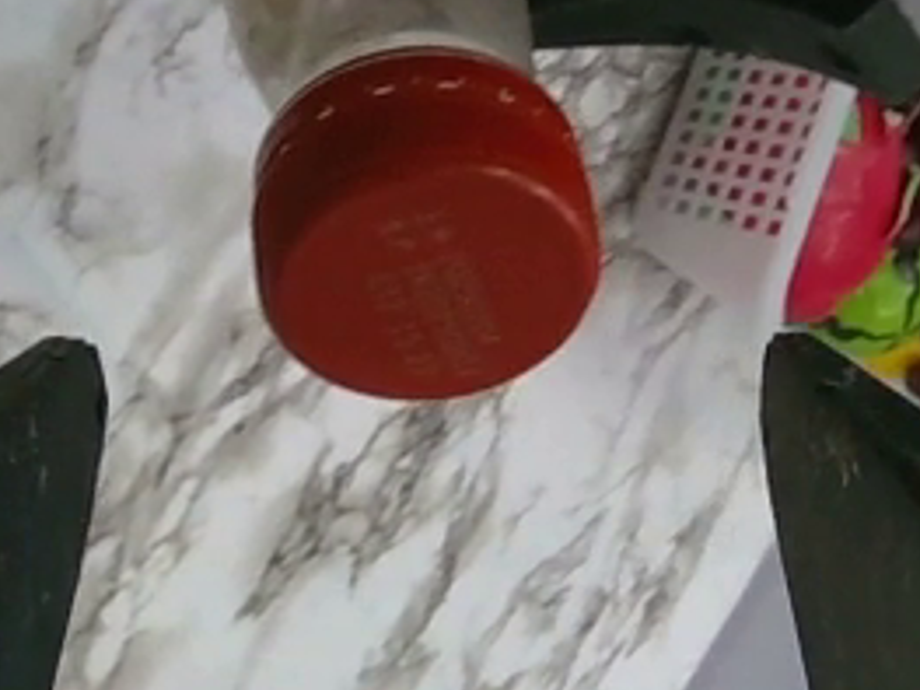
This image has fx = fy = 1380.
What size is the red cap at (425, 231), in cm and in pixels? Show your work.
Actual span ≈ 4.2 cm
Opposite edges: (406, 55), (444, 396)
Span in the image = √((444 - 406)² + (396 - 55)²) = 343 px
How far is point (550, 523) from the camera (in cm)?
64.0
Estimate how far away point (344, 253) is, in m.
0.148
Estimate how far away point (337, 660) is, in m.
0.556
